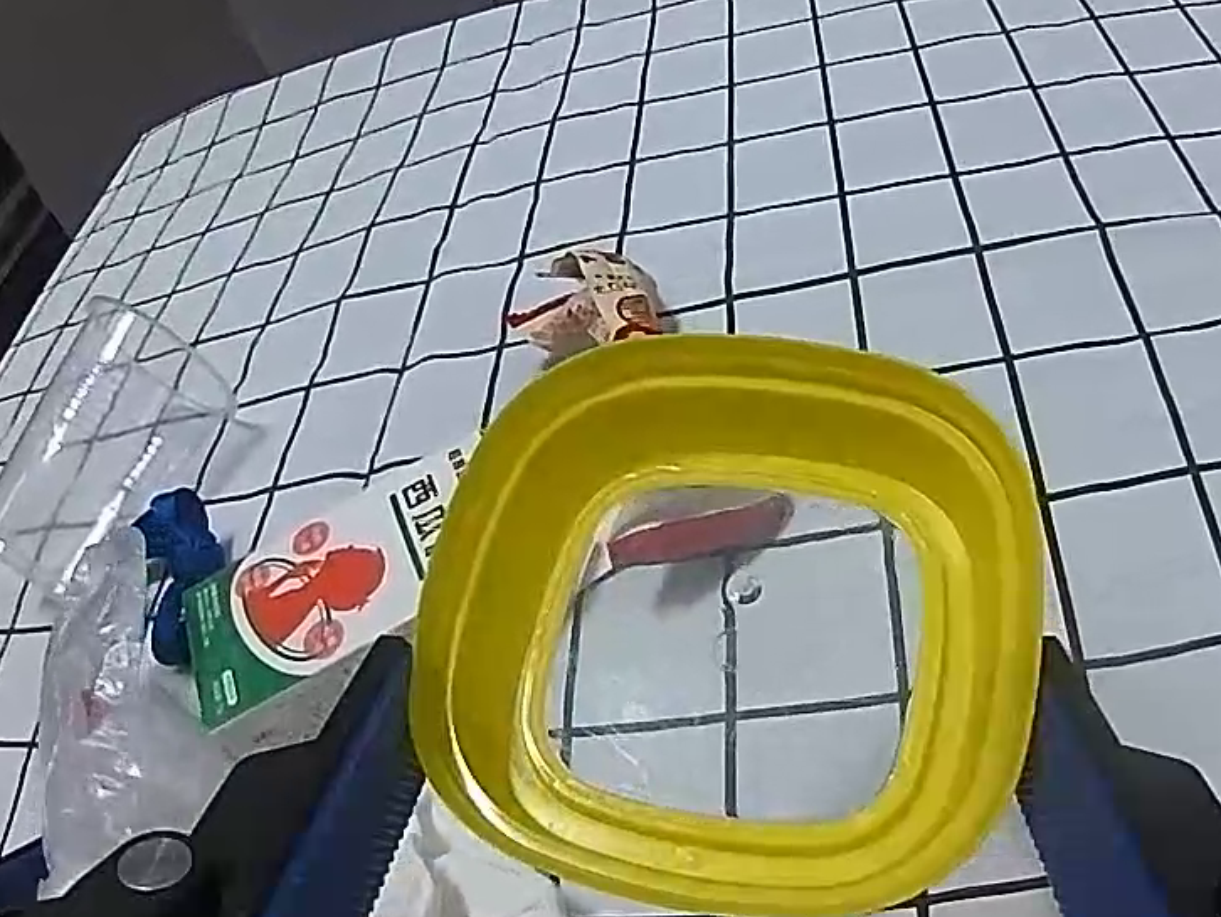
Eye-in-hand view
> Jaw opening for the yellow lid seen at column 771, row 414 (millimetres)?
I'd say 73 millimetres.
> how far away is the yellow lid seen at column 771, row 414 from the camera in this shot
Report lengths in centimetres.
13.7 centimetres from the camera.
